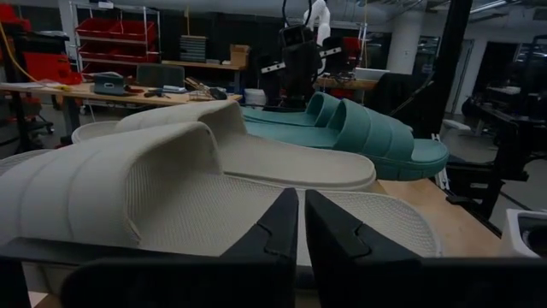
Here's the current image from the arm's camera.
**Question:** Along the direction of approach, how far does the grey slide @ (272, 162) lie ahead of the tips? Report lengths in cm. Leave out the unit.
**Answer:** 12.3

**Question:** What's the horizontal offset of the grey slide @ (272, 162) from the tool tip in this view? Report lengths in cm.
**Answer:** 1.3 to the left

